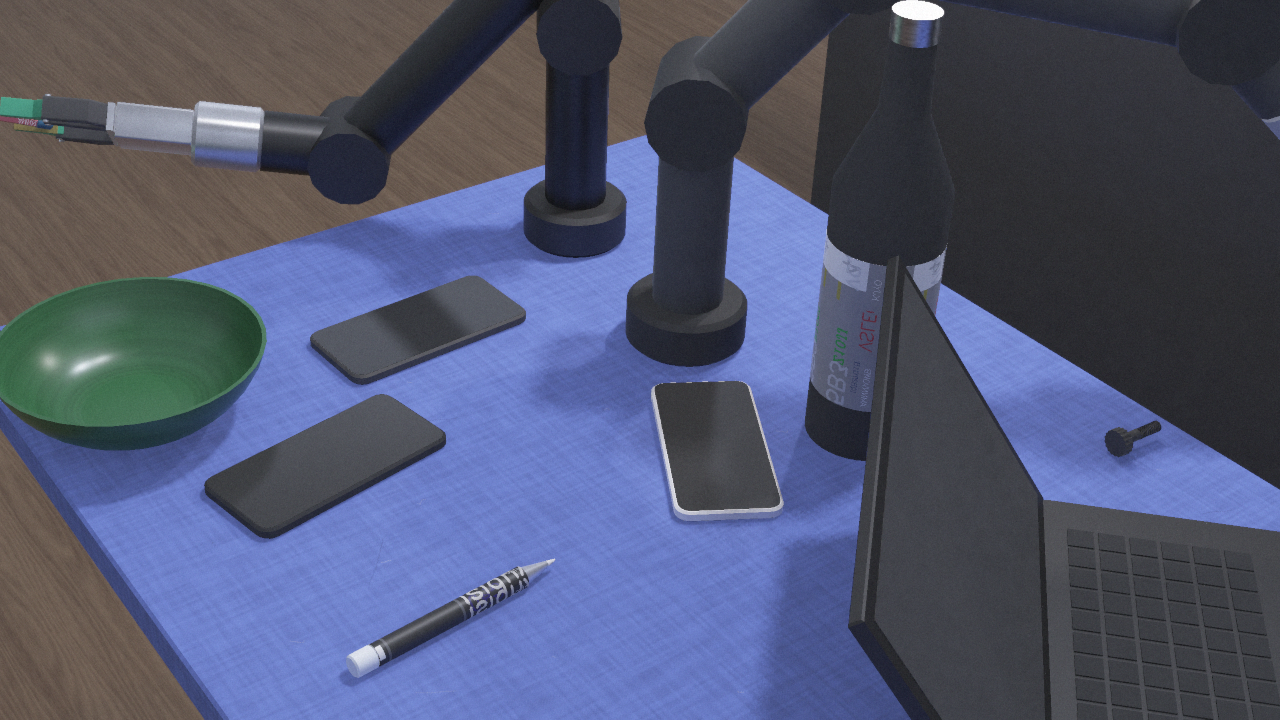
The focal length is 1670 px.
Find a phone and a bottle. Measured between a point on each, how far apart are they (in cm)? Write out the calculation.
Phone: pixel (416, 329), depth ≈ 120.4 cm
Bottle: pixel (877, 227), depth ≈ 101.1 cm
Offset in the image plane ≈ 31.1 cm
Depth offset = 120.4 - 101.1 = 19.3 cm
Total distance = sqrt(offset in the image plane^2 + depth offset^2) = sqrt(31.1^2 + 19.3^2) = 36.6 cm
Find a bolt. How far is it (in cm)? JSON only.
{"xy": [1125, 439], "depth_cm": 111.0}
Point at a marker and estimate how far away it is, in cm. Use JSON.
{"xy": [442, 619], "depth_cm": 94.7}
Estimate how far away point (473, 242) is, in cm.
132.7
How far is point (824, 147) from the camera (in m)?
1.657
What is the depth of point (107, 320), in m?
1.161
